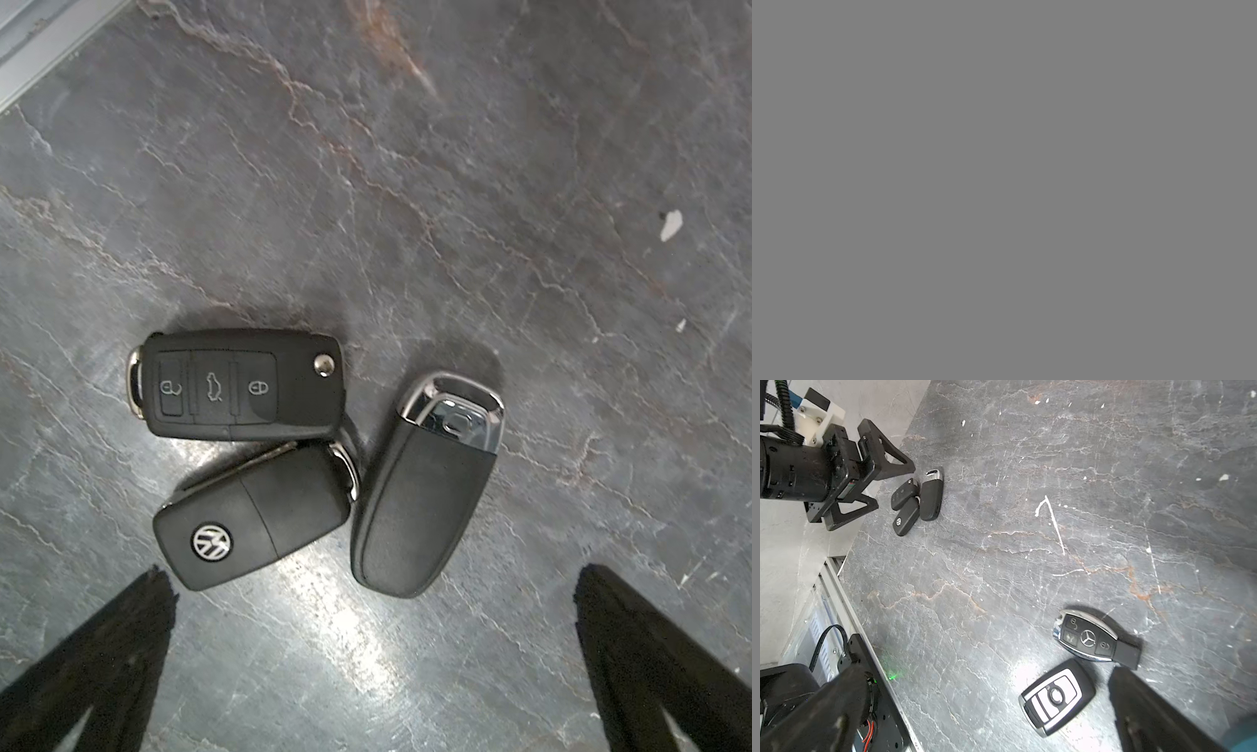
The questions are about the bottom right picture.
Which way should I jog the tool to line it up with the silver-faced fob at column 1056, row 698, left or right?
Right.

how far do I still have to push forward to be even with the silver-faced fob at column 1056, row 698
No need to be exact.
0.08 m.

